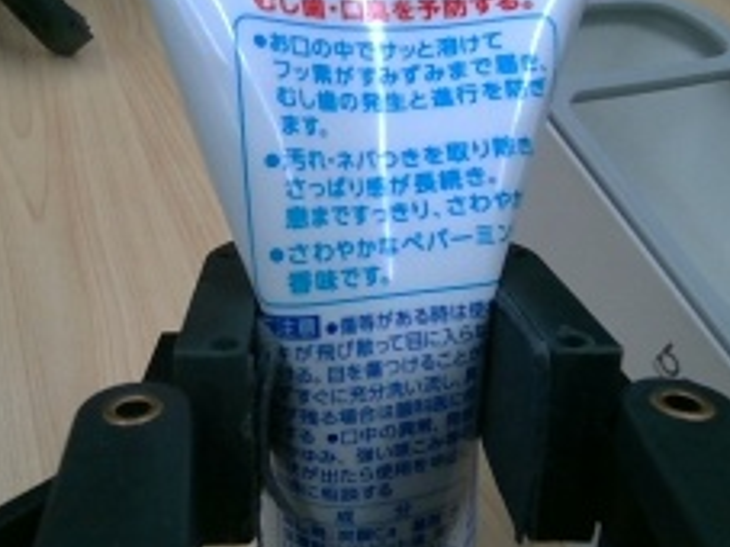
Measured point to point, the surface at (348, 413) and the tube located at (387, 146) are 3.3 centimetres apart.
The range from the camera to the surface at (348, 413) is 8.6 centimetres.
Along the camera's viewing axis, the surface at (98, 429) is 6.4 centimetres out.
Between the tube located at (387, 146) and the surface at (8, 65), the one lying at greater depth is the surface at (8, 65).
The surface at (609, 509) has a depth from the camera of 7.8 centimetres.
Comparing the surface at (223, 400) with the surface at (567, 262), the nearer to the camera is the surface at (223, 400).
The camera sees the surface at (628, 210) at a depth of 16.3 centimetres.
